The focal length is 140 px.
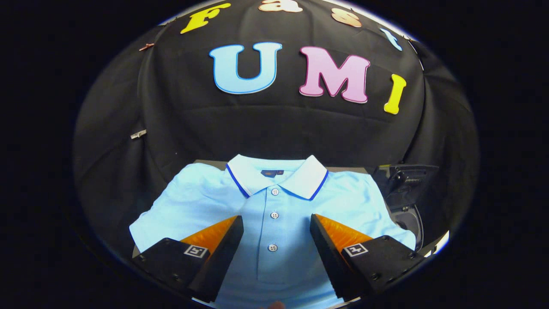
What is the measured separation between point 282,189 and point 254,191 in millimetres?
38

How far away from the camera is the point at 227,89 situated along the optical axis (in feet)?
1.78

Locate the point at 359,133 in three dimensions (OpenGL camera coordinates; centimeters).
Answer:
(46.4, 17.1, -68.3)

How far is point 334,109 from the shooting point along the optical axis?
615 mm

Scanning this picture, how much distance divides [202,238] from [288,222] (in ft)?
0.31

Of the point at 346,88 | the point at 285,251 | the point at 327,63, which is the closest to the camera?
the point at 285,251

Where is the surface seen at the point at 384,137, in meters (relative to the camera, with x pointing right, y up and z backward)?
(0.681, 0.168, -0.687)

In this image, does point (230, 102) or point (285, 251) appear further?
point (230, 102)

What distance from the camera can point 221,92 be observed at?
1.811 ft

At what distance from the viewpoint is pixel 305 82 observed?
54.1 centimetres

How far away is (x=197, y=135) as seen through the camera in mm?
669

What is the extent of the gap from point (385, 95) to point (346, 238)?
2.894 ft

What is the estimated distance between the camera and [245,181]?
0.654 ft

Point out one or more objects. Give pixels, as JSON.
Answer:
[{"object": "small pale clip", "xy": [137, 134]}]

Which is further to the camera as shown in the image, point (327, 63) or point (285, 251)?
point (327, 63)

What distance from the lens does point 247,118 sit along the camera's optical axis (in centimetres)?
63.4

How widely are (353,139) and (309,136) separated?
261 mm

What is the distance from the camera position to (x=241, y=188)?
19.0cm
